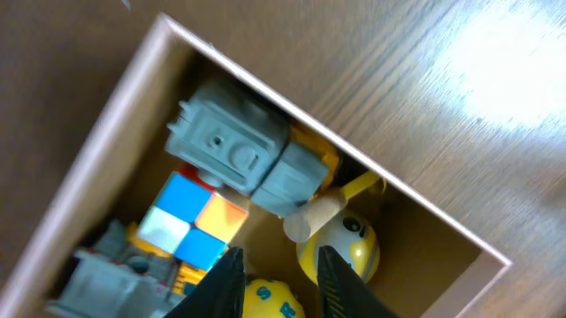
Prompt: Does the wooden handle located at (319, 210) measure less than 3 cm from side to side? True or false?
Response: true

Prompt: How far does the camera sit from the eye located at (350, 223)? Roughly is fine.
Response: 19 cm

